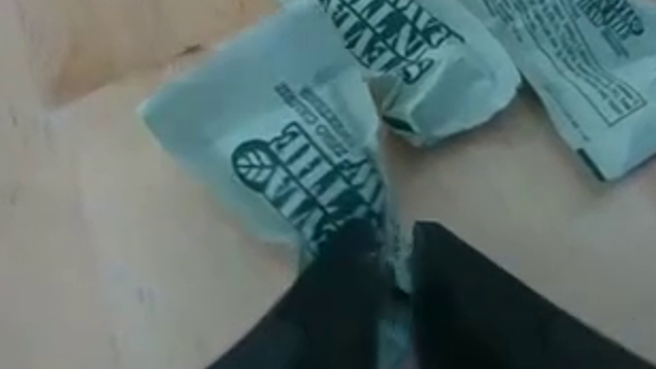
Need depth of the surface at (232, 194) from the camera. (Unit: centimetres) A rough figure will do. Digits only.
11

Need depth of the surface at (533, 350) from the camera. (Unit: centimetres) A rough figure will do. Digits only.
7

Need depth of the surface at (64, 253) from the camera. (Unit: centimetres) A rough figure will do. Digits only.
12

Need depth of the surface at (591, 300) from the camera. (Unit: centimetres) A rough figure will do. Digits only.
11

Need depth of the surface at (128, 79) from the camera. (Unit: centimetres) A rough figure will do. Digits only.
13

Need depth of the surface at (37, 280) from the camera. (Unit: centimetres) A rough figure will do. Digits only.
12

